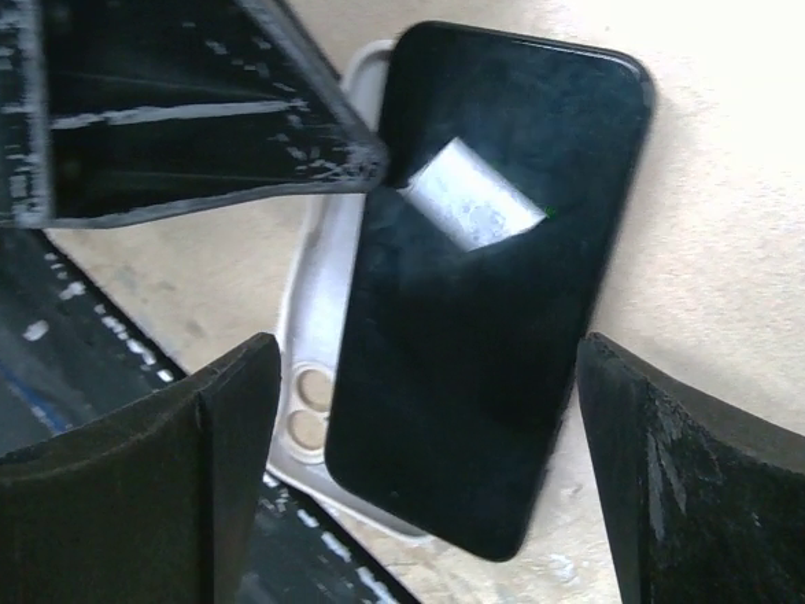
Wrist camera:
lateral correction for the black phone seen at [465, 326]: right: 1 cm
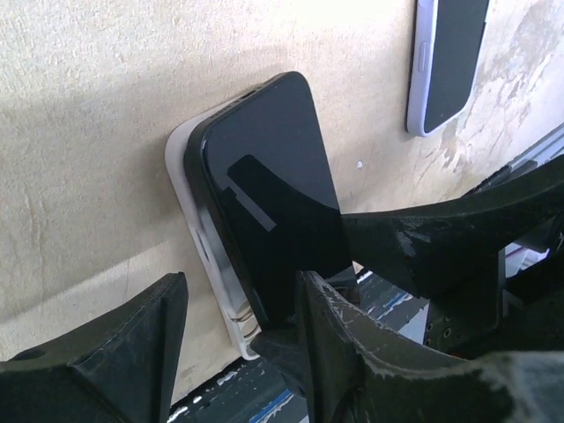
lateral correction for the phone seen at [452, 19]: right: 12 cm
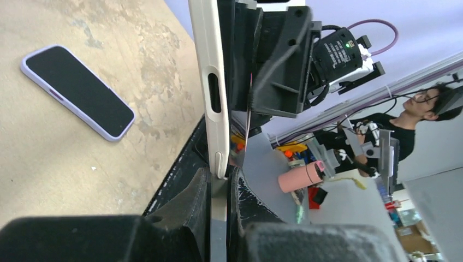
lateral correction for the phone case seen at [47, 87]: left: 24 cm
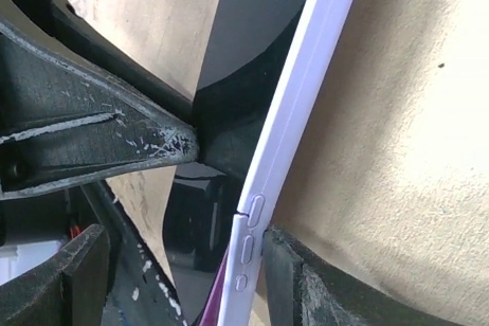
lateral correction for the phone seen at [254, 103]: right: 2 cm
